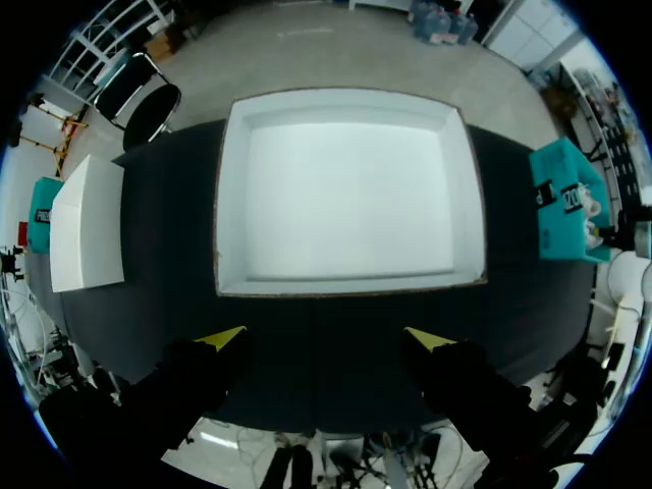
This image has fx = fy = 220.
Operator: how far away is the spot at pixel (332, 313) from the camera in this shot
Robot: Roughly 0.348 m
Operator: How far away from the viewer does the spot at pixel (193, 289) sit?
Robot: Roughly 0.348 m
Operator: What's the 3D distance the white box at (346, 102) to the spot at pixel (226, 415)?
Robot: Roughly 0.675 m
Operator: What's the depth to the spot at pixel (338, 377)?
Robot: Roughly 0.348 m
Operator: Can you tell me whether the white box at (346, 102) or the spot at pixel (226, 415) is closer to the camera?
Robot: The white box at (346, 102)
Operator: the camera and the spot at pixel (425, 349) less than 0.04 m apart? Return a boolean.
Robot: False
